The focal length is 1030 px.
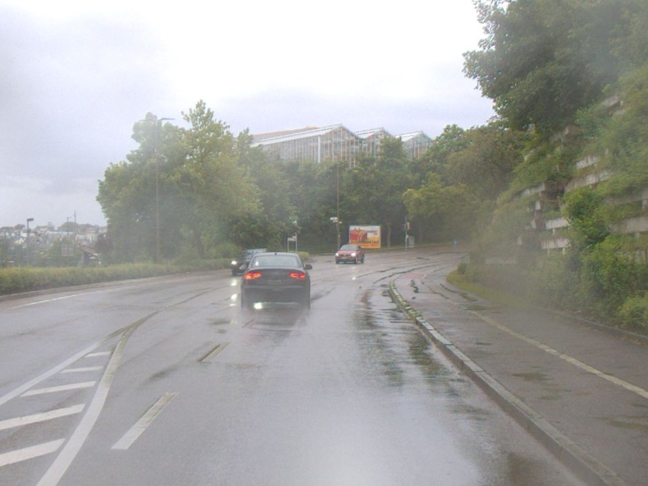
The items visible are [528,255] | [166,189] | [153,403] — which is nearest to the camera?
[153,403]

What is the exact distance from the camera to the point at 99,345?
49.2 feet

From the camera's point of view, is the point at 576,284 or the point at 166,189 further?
the point at 166,189

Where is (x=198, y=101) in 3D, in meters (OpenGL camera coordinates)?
(-7.70, 8.27, -63.28)

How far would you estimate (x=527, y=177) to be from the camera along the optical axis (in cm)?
3481

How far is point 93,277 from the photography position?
38376 mm

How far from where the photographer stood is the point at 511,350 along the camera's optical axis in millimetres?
13853

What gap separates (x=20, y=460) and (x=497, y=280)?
101 ft

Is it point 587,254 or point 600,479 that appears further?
point 587,254

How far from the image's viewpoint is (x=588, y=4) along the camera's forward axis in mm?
29975

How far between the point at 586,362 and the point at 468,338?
329 centimetres

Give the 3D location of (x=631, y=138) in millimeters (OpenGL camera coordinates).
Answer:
(6362, 2069, -21593)

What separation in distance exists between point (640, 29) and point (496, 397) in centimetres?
2048

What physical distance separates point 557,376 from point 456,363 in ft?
7.47

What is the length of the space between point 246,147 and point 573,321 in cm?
5963

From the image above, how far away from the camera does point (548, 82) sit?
33.8m

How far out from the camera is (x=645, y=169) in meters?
19.2

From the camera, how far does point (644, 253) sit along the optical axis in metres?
17.3

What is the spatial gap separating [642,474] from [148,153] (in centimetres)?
5423

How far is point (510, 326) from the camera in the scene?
709 inches

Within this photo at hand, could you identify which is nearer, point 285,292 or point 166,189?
point 285,292

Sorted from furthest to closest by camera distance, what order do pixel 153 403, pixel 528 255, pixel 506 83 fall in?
pixel 506 83 > pixel 528 255 > pixel 153 403

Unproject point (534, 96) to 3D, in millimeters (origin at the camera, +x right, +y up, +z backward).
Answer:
(6992, 4643, -34491)
